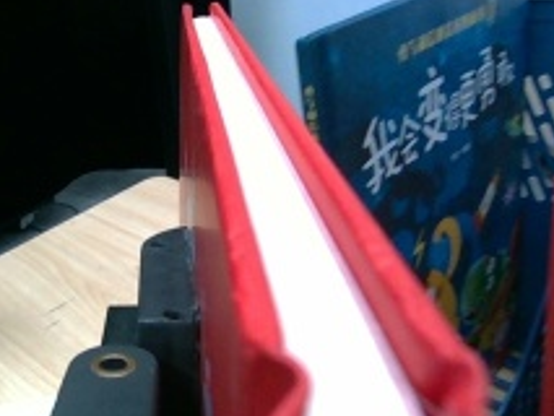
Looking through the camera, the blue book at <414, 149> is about 11.7 inches away.
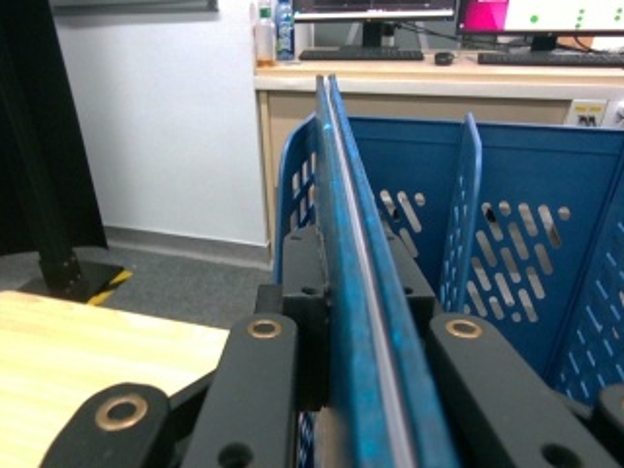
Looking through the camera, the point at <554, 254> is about 10.3 inches away.
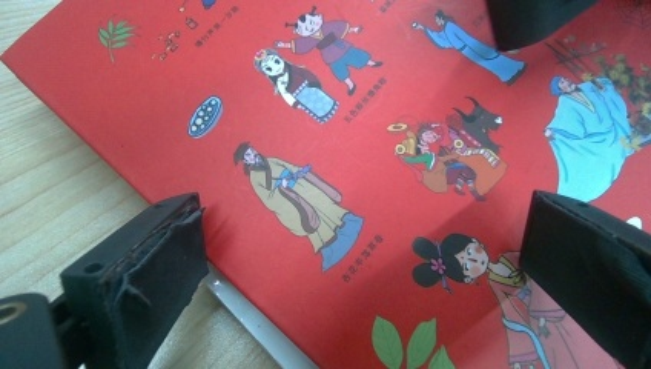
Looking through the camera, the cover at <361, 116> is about 3.9 inches away.
